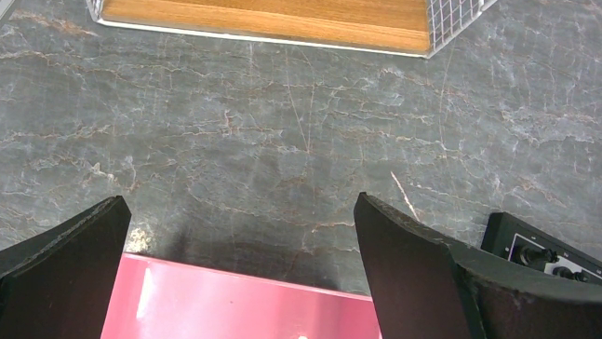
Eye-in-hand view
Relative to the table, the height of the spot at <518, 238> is 1.6 cm.
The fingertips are 17.1 cm off the table.
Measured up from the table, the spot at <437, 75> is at 0.0 cm.
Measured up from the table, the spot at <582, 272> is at 1.7 cm.
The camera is 31.9 cm above the table.
